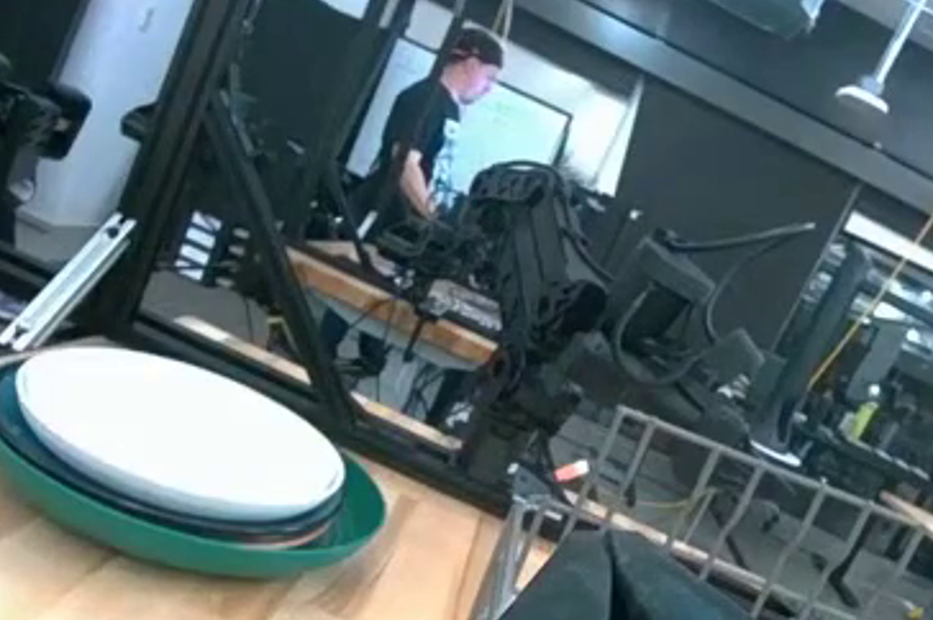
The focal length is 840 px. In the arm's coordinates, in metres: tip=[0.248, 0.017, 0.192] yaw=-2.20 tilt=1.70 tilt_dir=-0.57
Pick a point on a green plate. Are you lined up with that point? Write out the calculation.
Green plate: pixel (190, 552)
Spot straight below the gripper: below the picture
Offset right in the picture ≈ -0.124 m
Offset up in the picture ≈ 0.304 m
Picture right, in the arm's axes = (cos(yaw), sin(yaw)) = (cos(-2.20), sin(-2.20)) = (-0.589, -0.808)
Picture up, in the arm's axes = (-sin(yaw), cos(yaw)) = (0.808, -0.589)
Move = offset right · picture right + offset up · picture up = -0.124 · (-0.589, -0.808) + 0.304 · (0.808, -0.589) = (0.319, -0.079) m
New position = tip + move = (0.248, 0.017) + (0.319, -0.079) = (0.567, -0.062) m
Distance to move = √(0.319² + (-0.079)²) = 0.329 m
Lined up (within 0.02 m)? 0.329 ≥ 0.02, so no
